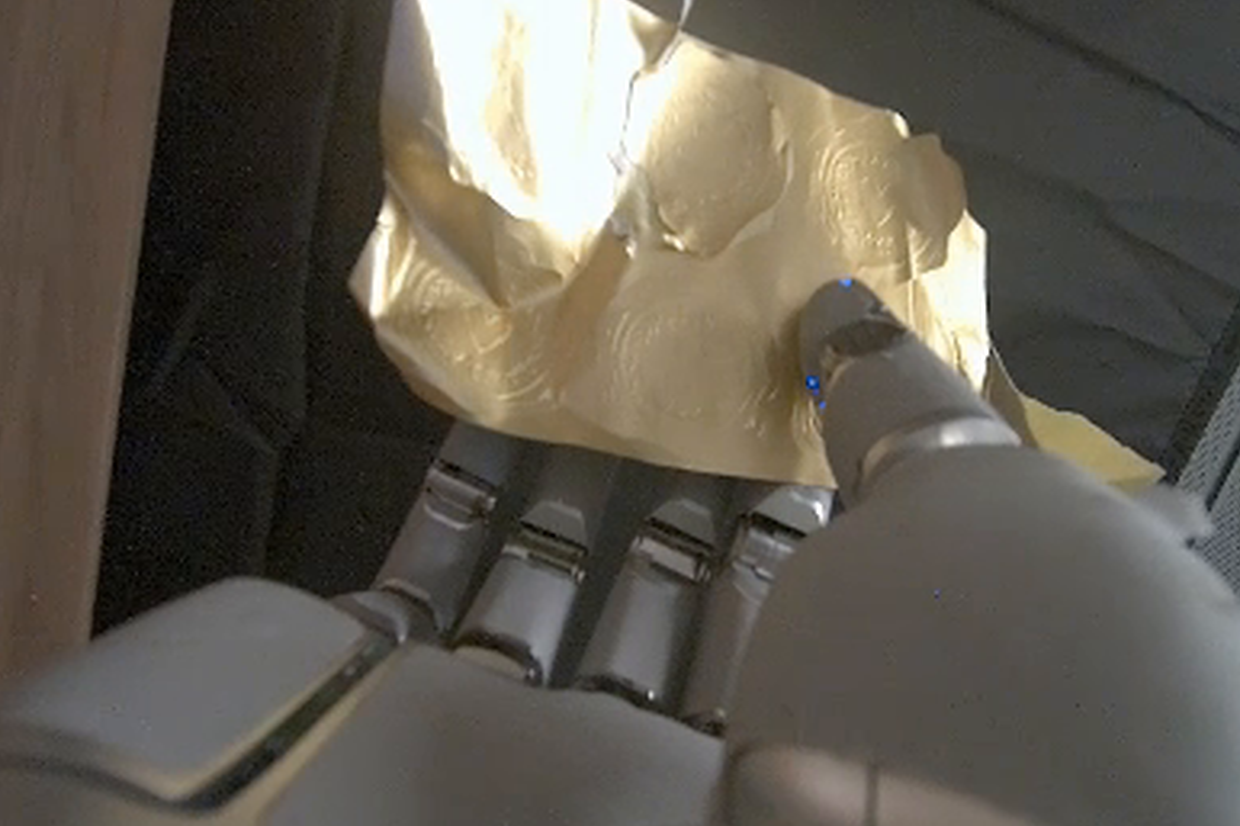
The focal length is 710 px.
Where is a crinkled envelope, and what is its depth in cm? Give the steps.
Location: (640, 181)
Opposite edges: (386, 155), (981, 274)
Size in the image = √((981 − 386)² + (274 − 155)²) = 607 px
Actual size ≈ 11.3 cm
Depth = focal length × actual size / size in the image = 710 × 11.3 / 607 = 13.2 cm
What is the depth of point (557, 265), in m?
0.124
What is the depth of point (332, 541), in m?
0.545
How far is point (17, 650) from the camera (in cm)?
41.7
